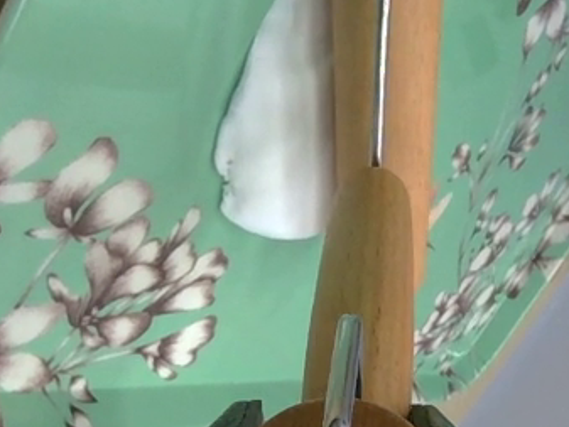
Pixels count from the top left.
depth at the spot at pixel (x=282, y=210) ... 27cm
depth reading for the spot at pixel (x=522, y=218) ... 45cm
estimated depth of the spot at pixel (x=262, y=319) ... 30cm
